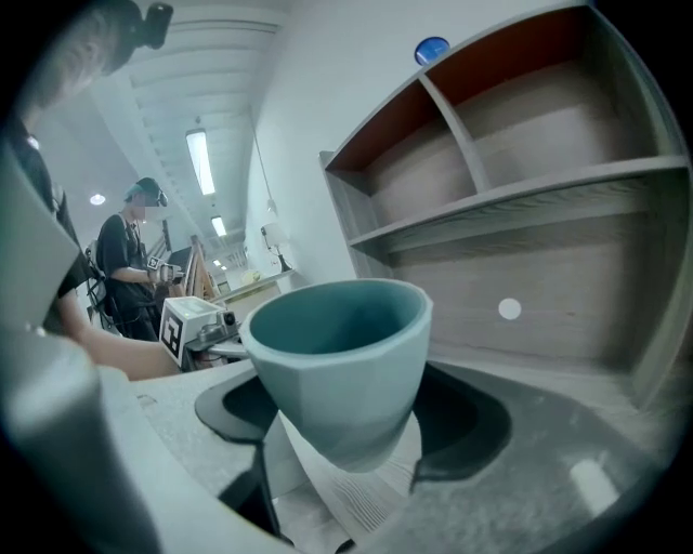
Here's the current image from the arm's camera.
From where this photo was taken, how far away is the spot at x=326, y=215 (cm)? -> 72.1
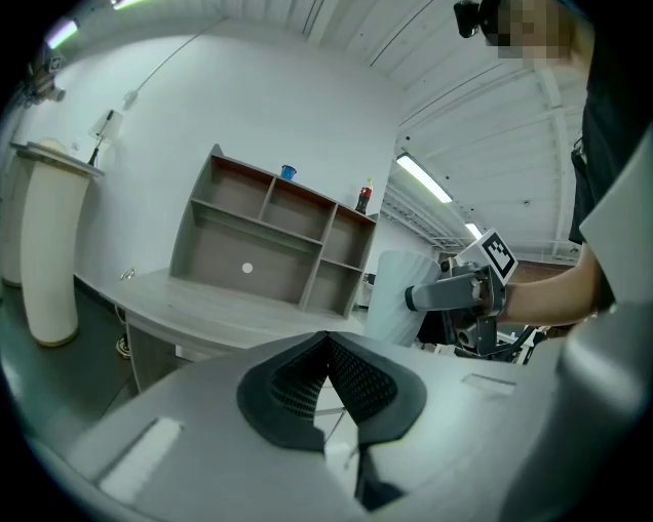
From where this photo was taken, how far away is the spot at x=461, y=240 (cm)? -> 381.5
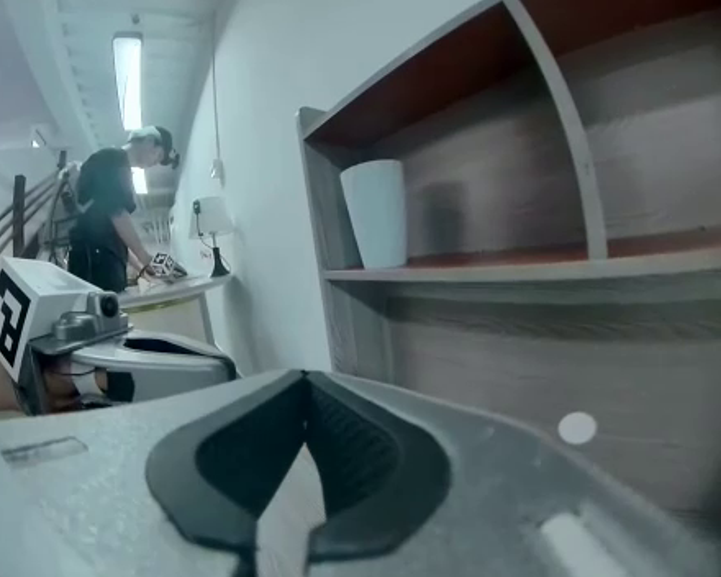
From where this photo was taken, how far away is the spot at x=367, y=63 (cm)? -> 35.8
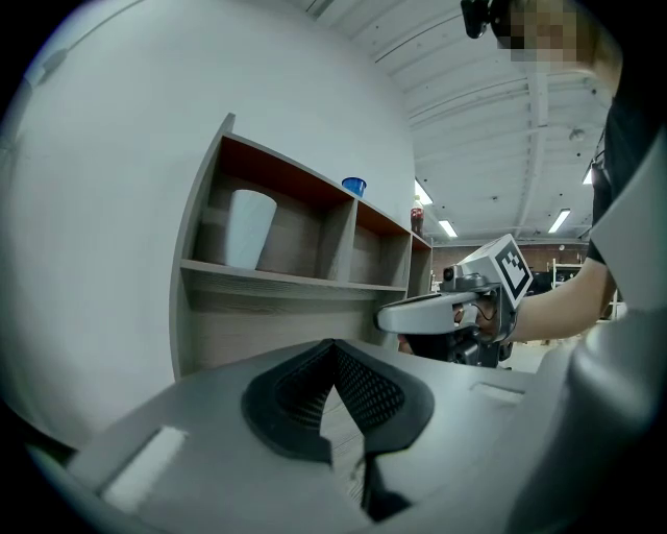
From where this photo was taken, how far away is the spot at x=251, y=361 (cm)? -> 7.1
